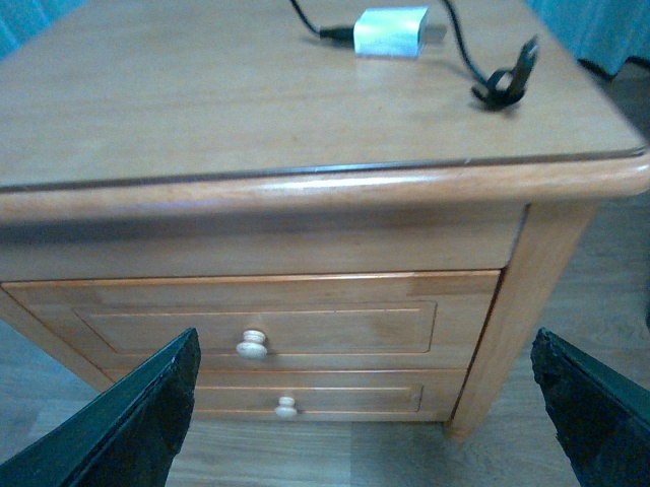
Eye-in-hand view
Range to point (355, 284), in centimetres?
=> It's 28.2 cm away.
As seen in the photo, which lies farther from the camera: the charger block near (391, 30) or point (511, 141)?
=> Probably the charger block near (391, 30).
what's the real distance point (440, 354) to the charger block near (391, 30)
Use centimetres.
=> 26.2 cm or so.
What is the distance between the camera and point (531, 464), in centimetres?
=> I'd estimate 54.6 cm.
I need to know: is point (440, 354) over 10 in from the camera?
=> yes
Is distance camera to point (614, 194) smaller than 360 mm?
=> yes
